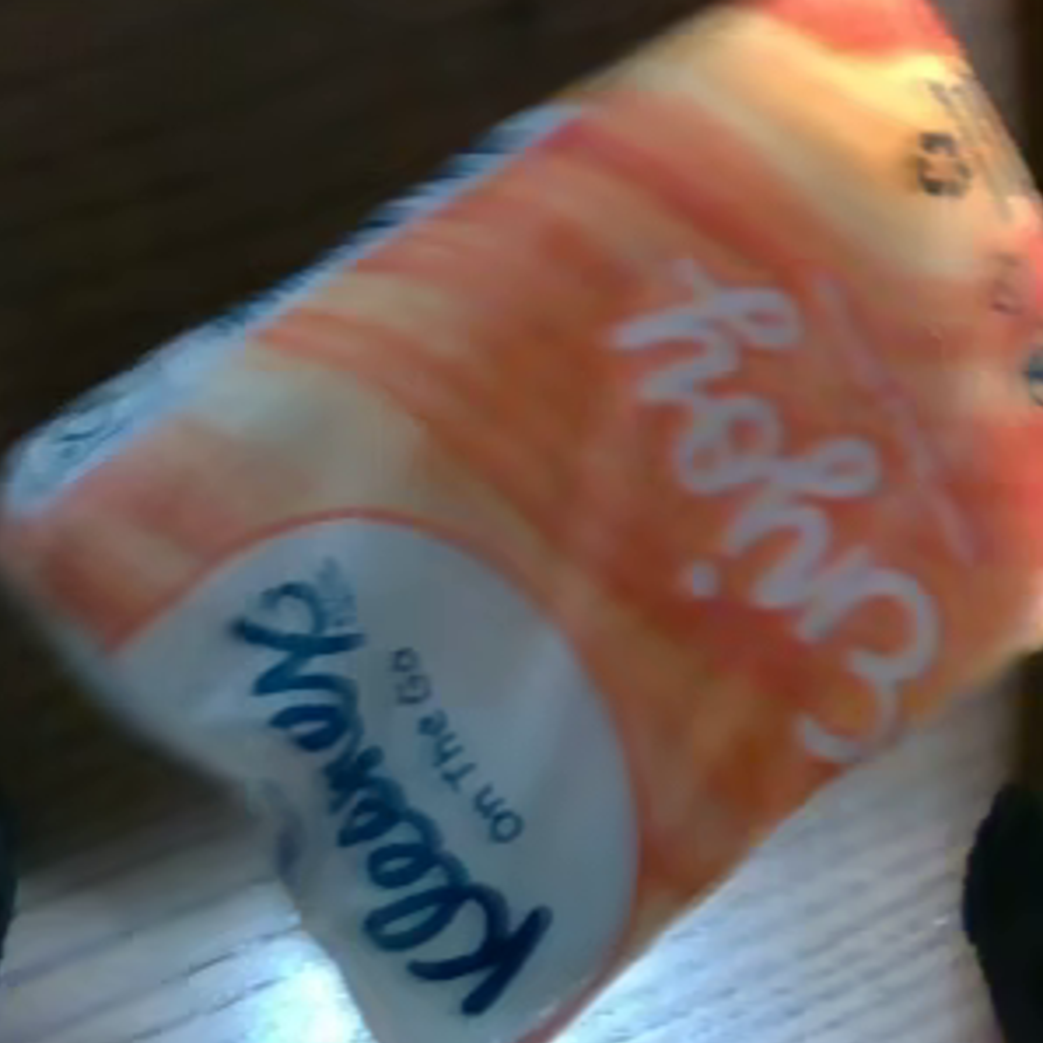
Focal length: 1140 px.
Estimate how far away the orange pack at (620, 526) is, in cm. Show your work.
True size ≈ 4.8 cm
Opposite edges: (410, 201), (799, 804)
Size in pixels = √((799 - 410)² + (804 - 201)²) = 718 px
Distance from the camera = focal length · true size / size in pixels = 1140 · 4.8 / 718 = 7.6 cm
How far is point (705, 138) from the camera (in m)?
0.074
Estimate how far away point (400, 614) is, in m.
0.071
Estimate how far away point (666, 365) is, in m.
0.074
